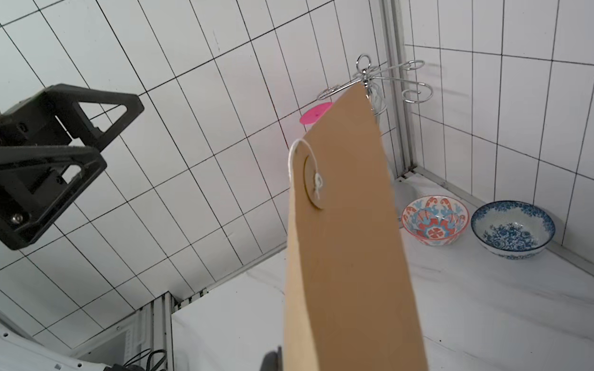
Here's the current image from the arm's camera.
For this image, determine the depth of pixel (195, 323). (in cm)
69.2 centimetres

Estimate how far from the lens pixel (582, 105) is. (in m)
0.462 metres

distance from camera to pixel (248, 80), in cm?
66.5 centimetres

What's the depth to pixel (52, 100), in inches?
10.8 inches

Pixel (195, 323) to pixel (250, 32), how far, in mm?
587 millimetres

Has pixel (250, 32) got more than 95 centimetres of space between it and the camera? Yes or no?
no

